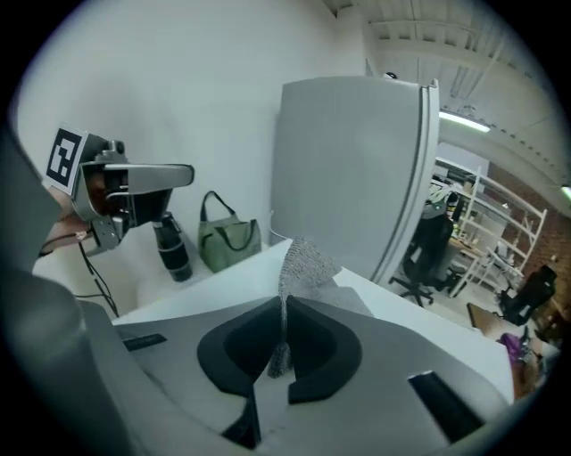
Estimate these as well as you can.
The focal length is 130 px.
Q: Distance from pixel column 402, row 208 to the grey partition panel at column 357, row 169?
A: 19.9 cm
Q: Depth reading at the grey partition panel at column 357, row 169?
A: 40.7 cm
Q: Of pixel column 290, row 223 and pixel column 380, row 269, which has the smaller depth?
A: Pixel column 380, row 269
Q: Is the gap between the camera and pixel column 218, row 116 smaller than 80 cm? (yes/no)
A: Yes
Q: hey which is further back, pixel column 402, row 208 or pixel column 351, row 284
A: Pixel column 402, row 208
